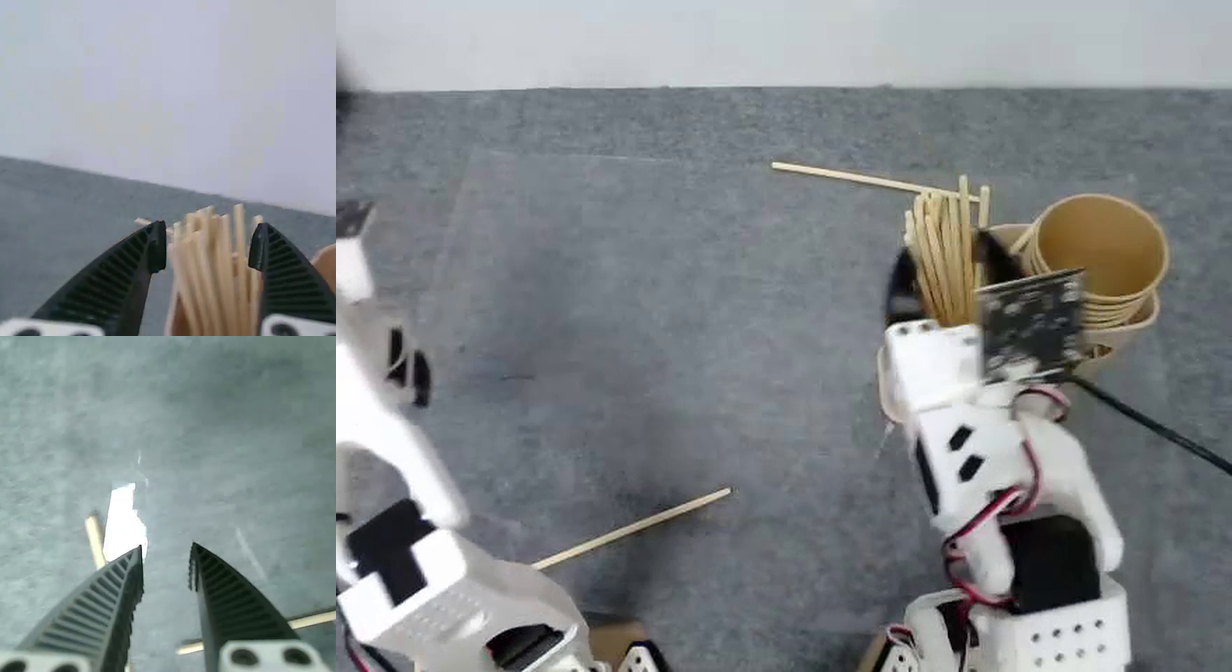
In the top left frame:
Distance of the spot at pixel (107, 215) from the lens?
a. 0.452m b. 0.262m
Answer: a
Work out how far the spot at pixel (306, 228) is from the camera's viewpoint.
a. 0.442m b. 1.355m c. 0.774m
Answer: a
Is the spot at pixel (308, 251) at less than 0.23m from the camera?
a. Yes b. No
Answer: b
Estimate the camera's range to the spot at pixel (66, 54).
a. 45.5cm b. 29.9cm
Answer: a
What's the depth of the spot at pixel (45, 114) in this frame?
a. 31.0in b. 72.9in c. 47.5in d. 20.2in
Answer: d
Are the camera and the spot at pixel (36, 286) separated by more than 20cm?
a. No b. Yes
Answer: b
